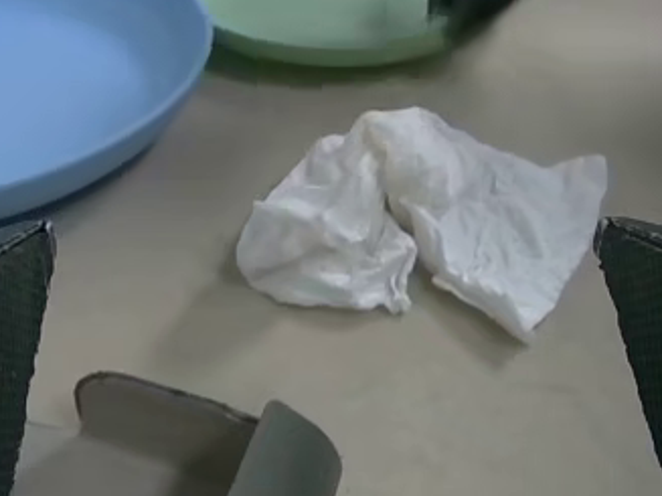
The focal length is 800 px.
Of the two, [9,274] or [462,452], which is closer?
[9,274]

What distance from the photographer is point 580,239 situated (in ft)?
0.83

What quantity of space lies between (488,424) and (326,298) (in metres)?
0.05

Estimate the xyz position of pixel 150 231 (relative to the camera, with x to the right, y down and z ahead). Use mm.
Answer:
(-56, -5, 245)

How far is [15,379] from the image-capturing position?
0.09 meters

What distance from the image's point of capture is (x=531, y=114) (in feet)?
1.02

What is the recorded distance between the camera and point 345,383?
20.6 centimetres

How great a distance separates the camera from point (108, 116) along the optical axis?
280 millimetres

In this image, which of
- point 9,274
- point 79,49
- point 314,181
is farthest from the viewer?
point 79,49

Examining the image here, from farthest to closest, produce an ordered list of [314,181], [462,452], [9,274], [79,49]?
[79,49] > [314,181] > [462,452] > [9,274]

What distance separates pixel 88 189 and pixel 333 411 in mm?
115

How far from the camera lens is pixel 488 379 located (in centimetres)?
21.1

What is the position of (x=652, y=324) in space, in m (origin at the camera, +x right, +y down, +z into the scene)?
(0.034, 0.008, 0.090)

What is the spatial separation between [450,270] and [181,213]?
0.09m

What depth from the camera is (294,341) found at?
21.6cm

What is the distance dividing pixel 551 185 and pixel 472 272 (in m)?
0.06

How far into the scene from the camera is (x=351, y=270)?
22.8cm

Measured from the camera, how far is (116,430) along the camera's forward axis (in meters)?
0.18

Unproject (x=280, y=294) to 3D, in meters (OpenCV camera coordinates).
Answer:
(-0.015, 0.013, 0.226)

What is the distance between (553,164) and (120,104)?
6.15 inches

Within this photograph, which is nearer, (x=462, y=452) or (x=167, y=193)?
(x=462, y=452)

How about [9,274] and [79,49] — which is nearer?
[9,274]

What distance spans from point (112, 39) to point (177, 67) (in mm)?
47
